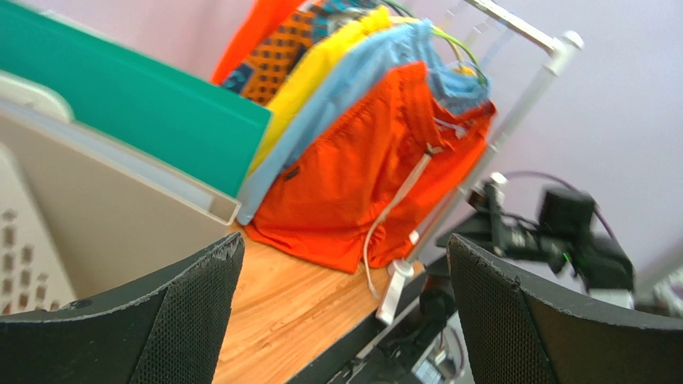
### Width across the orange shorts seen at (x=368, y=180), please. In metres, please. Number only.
0.386

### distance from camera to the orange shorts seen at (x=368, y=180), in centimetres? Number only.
62.5

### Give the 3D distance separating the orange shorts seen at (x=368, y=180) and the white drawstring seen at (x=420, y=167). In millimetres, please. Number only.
125

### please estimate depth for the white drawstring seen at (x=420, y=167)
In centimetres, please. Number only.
68.4

